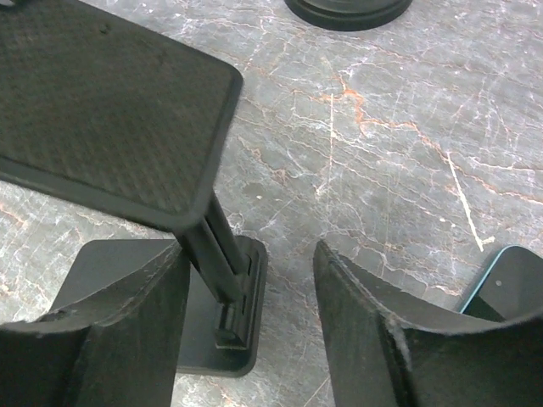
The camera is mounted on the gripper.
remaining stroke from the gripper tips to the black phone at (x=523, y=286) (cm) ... 0.9
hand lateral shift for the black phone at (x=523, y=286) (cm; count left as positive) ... -14.6
